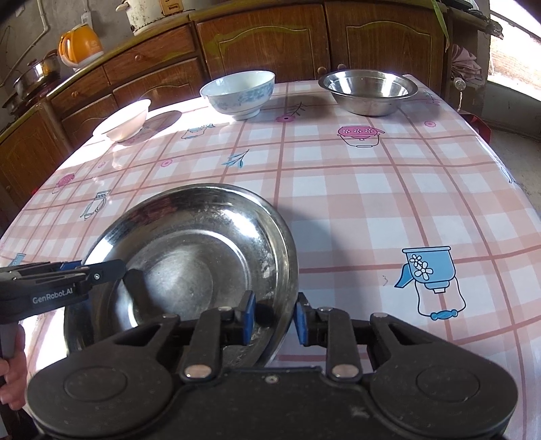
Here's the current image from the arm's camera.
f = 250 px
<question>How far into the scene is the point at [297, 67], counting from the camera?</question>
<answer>60.9 centimeters</answer>
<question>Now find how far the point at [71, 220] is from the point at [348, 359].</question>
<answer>43.0 centimeters</answer>
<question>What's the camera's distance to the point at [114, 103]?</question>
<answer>70.8 centimeters</answer>
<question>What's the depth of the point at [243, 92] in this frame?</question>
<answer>32.4 centimeters</answer>
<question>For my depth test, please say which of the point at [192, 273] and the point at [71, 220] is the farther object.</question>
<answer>The point at [71, 220]</answer>
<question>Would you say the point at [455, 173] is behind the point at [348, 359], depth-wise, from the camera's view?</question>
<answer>Yes</answer>
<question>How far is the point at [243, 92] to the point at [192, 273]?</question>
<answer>27.8 centimeters</answer>
